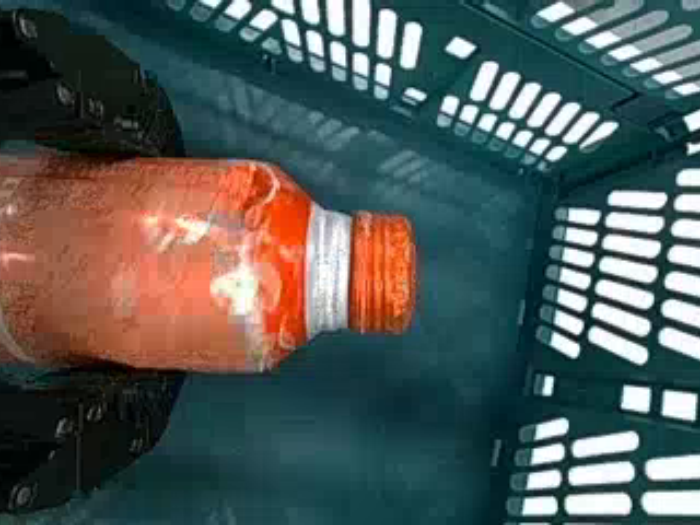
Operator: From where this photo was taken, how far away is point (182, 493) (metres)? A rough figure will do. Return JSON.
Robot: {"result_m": 0.24}
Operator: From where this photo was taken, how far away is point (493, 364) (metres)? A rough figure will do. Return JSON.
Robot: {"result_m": 0.30}
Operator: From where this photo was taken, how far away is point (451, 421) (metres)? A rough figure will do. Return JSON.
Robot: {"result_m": 0.29}
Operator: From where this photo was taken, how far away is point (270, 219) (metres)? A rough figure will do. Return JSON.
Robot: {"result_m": 0.14}
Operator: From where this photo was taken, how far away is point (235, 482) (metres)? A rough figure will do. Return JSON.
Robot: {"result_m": 0.25}
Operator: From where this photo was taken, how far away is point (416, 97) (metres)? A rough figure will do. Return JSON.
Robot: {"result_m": 0.27}
